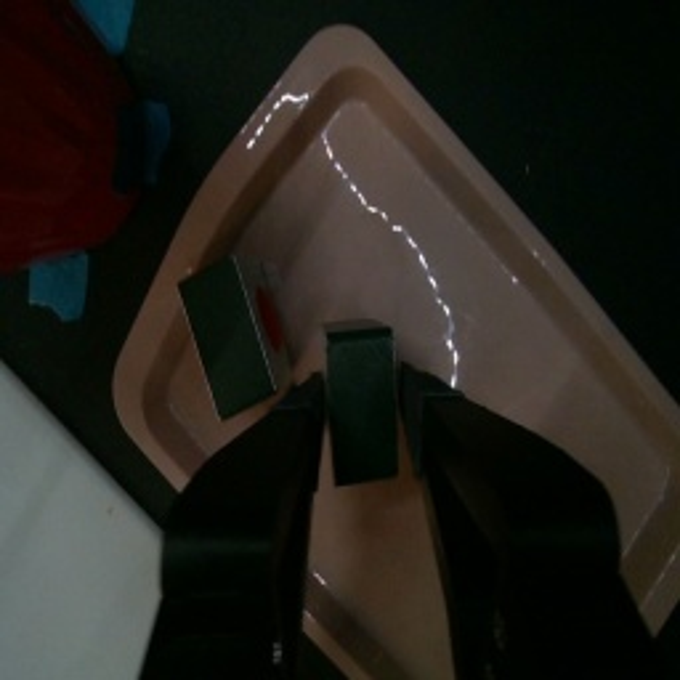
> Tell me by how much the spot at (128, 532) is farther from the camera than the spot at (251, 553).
11 cm
